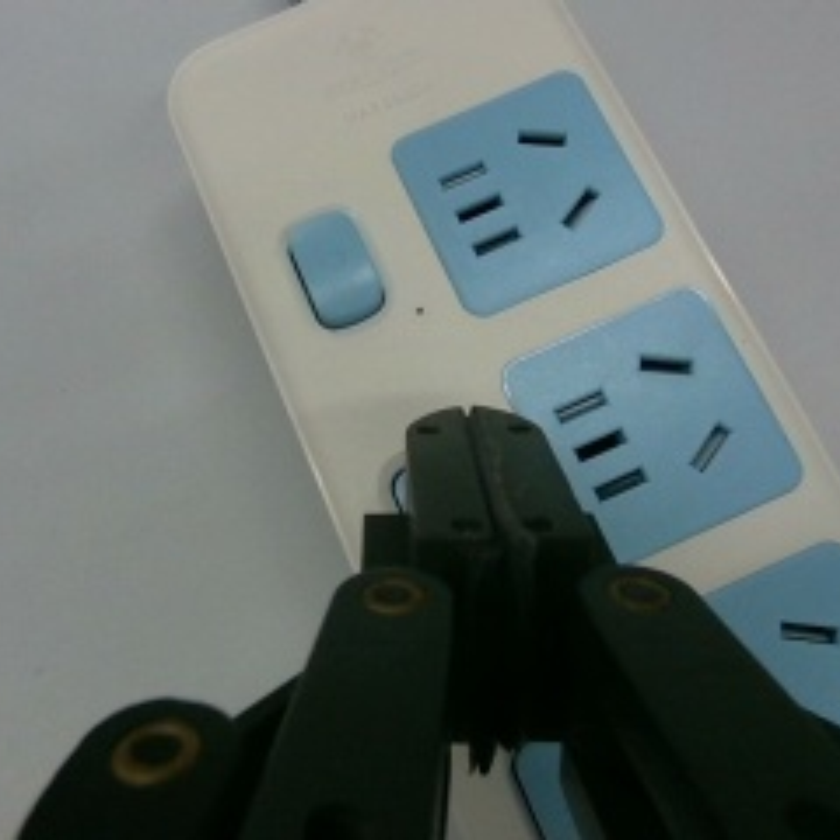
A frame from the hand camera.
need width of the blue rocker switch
0.4 inches
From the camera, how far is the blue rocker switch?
4.7 inches
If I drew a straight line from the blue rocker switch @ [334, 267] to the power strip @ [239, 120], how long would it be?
1.3 inches
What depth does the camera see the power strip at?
5.0 inches
